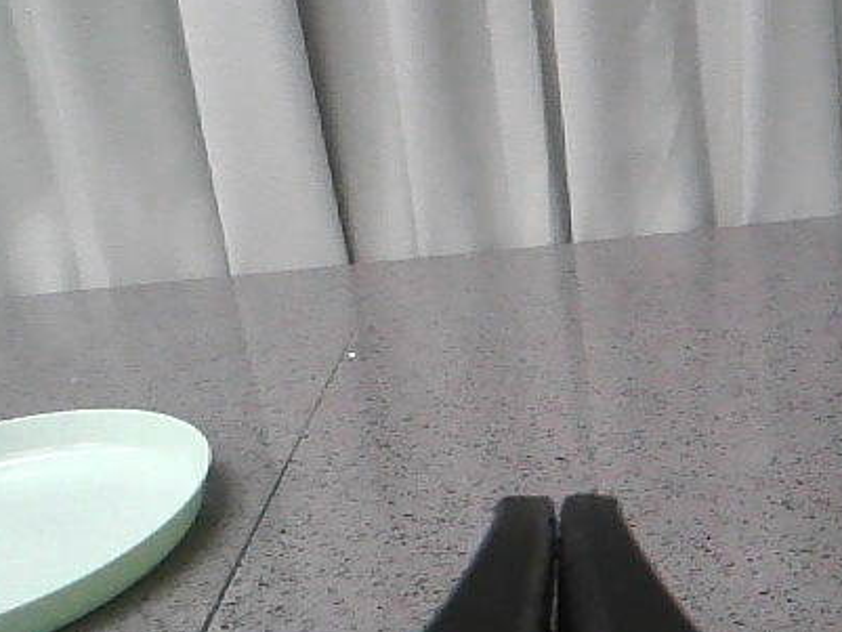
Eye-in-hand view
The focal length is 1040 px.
[INFO] the plate at (24, 534) sideways distance from gripper: left 21.5 centimeters
